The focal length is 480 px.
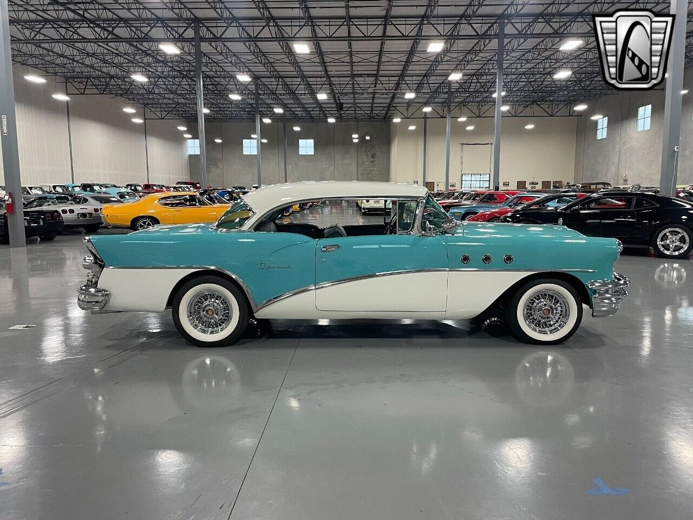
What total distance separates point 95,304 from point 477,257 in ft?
12.1

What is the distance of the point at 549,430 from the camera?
121 inches

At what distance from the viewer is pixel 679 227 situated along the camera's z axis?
10.5m

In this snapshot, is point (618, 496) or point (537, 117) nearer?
point (618, 496)

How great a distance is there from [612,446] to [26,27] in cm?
2636

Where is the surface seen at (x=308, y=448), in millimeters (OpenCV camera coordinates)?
(-226, 1130, 2857)

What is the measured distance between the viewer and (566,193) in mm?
15078

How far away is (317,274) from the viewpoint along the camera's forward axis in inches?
176

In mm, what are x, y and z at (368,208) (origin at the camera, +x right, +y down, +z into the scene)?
(234, -532, 4945)

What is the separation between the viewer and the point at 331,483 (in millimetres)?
2514

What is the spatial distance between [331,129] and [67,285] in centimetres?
4314

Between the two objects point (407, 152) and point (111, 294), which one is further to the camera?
point (407, 152)

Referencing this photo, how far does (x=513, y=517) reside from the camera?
2275mm

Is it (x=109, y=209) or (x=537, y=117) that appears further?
(x=537, y=117)

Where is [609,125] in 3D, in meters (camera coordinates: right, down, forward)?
(19.21, -9.77, 34.69)

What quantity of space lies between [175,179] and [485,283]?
49850mm

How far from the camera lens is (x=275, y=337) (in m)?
5.07

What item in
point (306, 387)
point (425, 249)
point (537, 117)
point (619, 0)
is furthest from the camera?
point (537, 117)

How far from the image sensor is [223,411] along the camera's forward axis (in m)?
3.35

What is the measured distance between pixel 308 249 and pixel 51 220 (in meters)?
12.9

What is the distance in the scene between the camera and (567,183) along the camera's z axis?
39.5m

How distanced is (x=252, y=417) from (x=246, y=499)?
34.3 inches

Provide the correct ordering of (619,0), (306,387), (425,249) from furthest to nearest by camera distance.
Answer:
(619,0) > (425,249) > (306,387)
